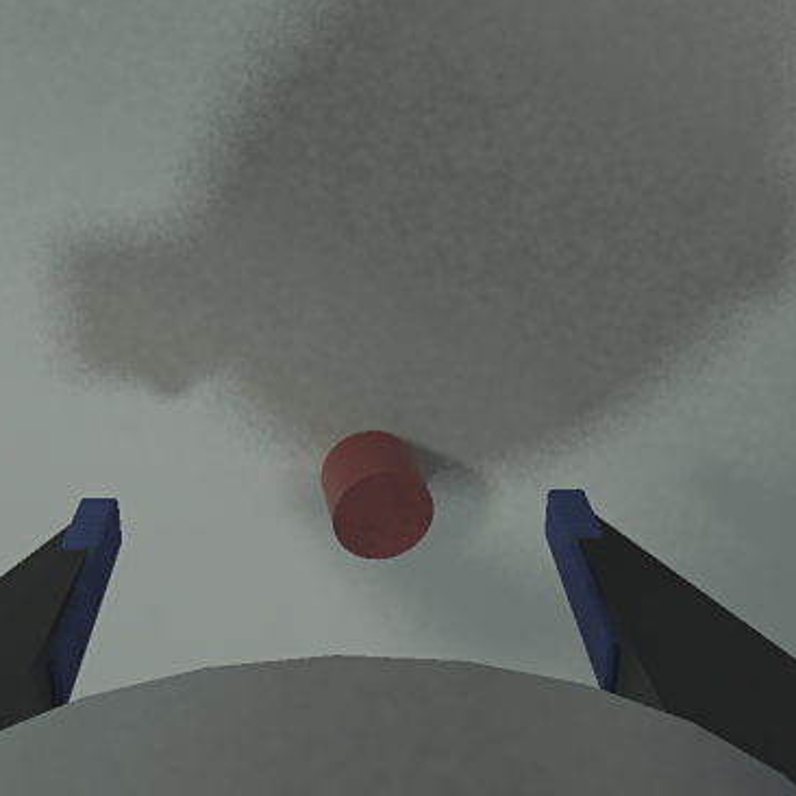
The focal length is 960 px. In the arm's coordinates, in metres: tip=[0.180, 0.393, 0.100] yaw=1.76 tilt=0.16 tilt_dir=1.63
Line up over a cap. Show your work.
Cap: pixel (375, 494)
Spot straight below the gripper: (301, 396)
Offset right in the image: about 0.010 m
Offset up in the image: about -0.012 m
Image right, in the arm's axes = (cos(yaw), sin(yaw)) = (cos(1.76), sin(1.76)) = (-0.188, 0.982)
Image up, in the arm's axes = (-sin(yaw), cos(yaw)) = (-0.982, -0.188)
Move = offset right * image right + offset up * image up = 0.010 * (-0.188, 0.982) + (-0.012) * (-0.982, -0.188) = (0.010, 0.012) m
Target = tip + move = (0.180, 0.393) + (0.010, 0.012) = (0.190, 0.405) m
Distance to move = sqrt(0.010^2 + 0.012^2) = 0.016 m
Lined up before the move (within 0.02 m)? 0.016 < 0.02, so yes
